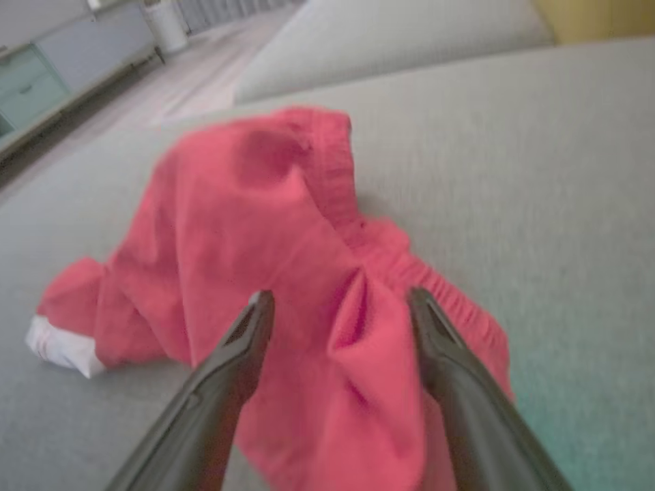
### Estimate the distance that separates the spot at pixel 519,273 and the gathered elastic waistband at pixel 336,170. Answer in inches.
Roughly 3.9 in

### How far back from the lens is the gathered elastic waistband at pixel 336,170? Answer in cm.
Roughly 15.5 cm

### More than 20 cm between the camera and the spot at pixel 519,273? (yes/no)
No

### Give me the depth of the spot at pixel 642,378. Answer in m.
Roughly 0.115 m

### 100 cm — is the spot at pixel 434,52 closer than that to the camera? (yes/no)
Yes

